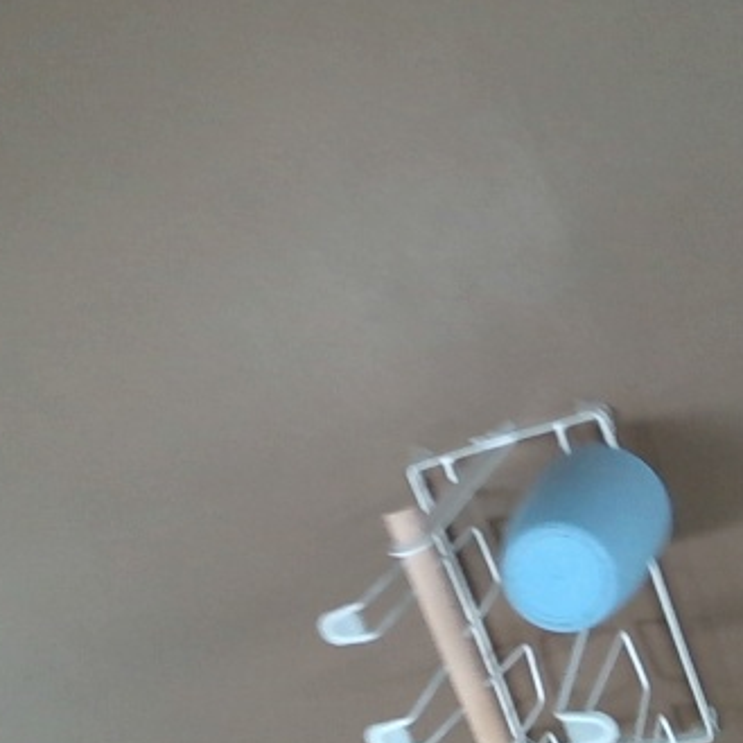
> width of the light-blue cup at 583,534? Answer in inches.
It's about 2.6in across.
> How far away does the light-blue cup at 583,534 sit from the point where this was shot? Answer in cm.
It's roughly 38.4cm from the lens.
